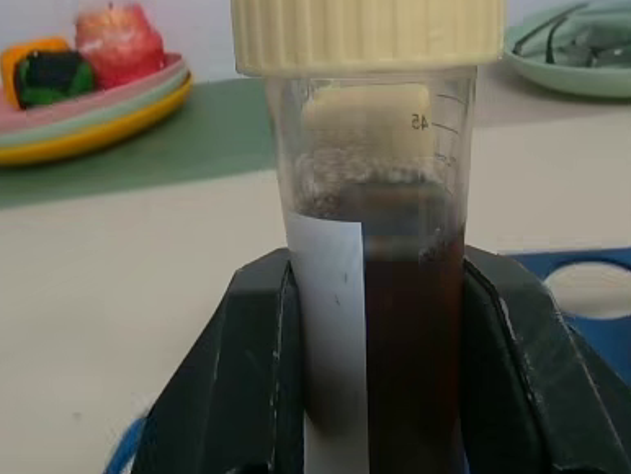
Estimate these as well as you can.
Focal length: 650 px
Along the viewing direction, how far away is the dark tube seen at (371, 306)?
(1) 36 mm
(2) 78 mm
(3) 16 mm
(2)
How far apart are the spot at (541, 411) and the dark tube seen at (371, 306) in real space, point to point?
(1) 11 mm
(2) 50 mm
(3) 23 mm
(3)
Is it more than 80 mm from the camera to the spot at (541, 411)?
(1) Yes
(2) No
(2)
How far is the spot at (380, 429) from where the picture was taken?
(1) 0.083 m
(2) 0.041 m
(1)
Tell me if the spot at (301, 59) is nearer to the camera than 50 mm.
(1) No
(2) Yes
(1)
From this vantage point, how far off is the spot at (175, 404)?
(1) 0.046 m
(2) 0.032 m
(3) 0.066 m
(3)
